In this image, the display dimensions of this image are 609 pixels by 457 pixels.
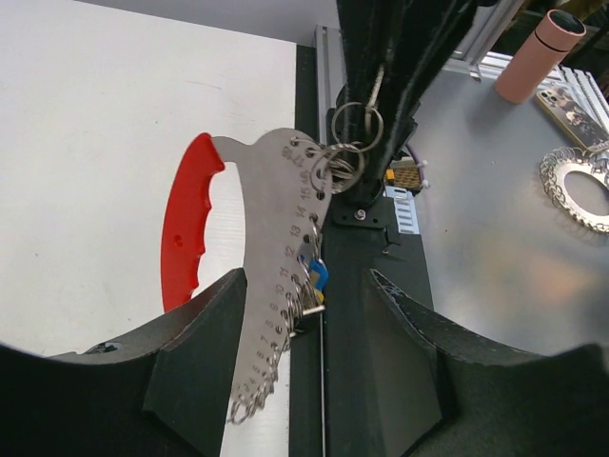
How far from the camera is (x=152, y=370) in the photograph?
0.202 feet

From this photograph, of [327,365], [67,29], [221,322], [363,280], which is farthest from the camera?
[67,29]

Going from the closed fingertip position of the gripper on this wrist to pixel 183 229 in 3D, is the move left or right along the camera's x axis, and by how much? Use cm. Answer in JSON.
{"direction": "left", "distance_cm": 6.3}

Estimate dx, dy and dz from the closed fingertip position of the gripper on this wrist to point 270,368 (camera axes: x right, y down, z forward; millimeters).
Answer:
(-16, 49, 35)

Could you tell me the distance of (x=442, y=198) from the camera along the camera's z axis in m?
0.52

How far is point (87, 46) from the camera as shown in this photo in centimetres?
51.4

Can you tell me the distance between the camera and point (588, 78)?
769 mm

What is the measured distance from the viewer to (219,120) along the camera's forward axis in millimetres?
500

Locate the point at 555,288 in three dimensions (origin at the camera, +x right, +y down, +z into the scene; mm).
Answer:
(324, 70, 482)

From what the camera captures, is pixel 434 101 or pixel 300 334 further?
pixel 434 101

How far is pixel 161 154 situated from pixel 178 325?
0.41 m

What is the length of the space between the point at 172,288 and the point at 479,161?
51.3cm

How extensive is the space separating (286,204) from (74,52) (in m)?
0.52

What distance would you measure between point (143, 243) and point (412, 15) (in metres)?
0.36

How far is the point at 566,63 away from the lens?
1.75 m

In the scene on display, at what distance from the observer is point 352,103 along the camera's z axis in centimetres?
13.8

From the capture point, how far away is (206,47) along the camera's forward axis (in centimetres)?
56.5

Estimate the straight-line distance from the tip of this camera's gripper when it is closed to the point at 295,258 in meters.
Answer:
0.01

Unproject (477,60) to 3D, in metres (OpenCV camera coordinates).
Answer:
(0.317, -0.323, 0.688)

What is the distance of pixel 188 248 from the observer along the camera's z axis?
19.9cm

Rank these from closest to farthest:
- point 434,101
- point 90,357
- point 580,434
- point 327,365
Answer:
point 580,434 → point 90,357 → point 327,365 → point 434,101

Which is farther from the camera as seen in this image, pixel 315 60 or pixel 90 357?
pixel 315 60

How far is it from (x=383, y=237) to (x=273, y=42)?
0.38 m

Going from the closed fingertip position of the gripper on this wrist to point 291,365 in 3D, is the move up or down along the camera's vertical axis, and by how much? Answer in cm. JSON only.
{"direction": "down", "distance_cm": 11.3}

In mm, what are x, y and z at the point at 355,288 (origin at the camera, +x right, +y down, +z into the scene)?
(55, 61, 422)

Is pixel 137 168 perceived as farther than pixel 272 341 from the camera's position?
Yes
